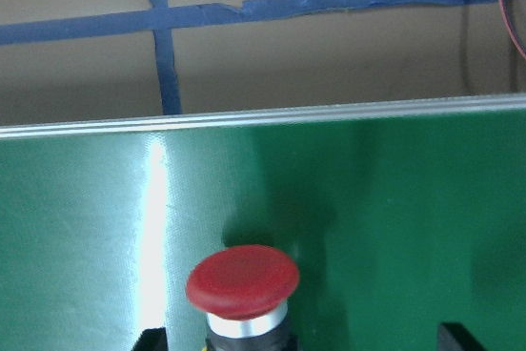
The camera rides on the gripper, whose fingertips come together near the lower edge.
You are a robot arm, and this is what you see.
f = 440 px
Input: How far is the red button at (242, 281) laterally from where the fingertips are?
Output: Left: 0.020 m
